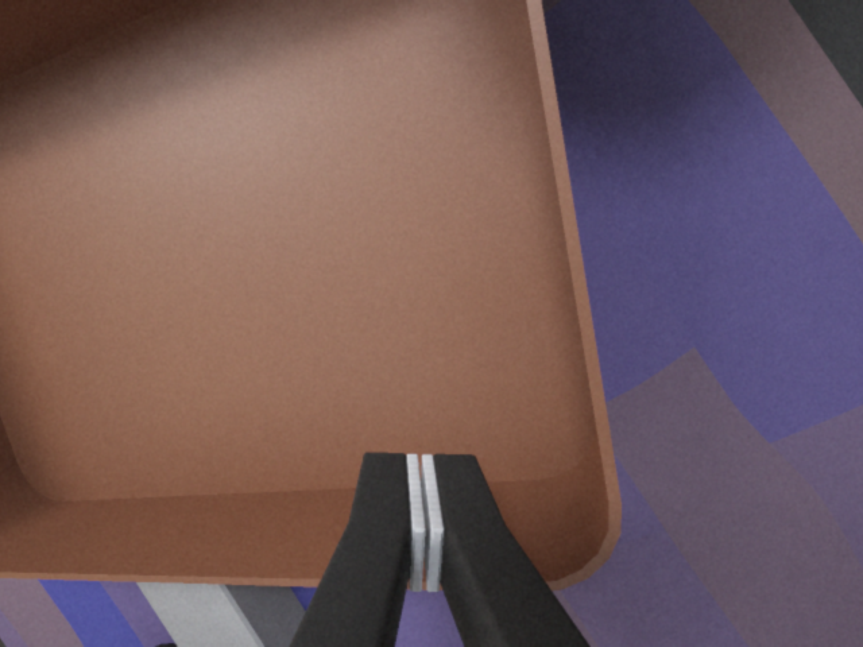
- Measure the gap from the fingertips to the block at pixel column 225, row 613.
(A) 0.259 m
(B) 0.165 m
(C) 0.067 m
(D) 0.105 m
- D
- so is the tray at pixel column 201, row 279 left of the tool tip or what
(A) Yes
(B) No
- A
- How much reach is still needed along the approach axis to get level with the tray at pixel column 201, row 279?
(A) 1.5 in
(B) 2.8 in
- B
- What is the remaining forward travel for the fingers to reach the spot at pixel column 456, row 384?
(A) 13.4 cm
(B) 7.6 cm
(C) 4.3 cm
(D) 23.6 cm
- C
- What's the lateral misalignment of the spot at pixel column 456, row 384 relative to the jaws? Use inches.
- Right: 0.5 in.
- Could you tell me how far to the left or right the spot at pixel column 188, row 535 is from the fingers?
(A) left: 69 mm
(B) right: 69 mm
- A
